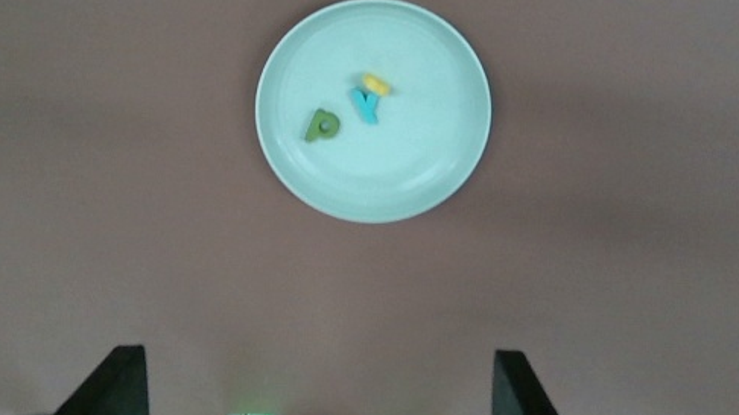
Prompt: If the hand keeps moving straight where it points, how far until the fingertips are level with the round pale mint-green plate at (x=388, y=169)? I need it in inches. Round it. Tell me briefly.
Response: Close to 15 inches.

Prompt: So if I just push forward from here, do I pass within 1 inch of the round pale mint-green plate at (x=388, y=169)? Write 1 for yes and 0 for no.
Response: 0

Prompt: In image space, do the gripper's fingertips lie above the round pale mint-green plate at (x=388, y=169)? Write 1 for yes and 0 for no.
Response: 0.

